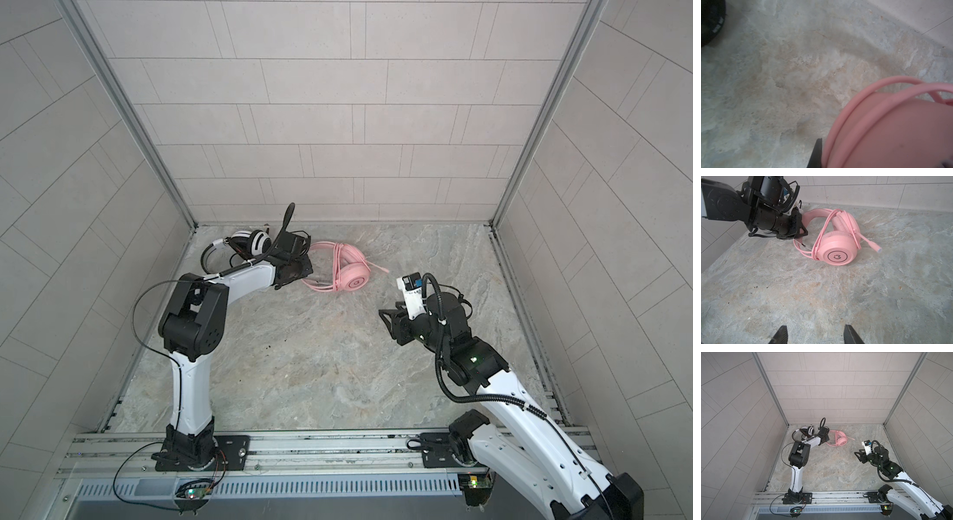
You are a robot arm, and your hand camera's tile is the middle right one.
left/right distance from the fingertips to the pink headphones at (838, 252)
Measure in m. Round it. Right 0.06 m
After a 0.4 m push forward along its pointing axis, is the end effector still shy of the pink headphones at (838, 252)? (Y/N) N
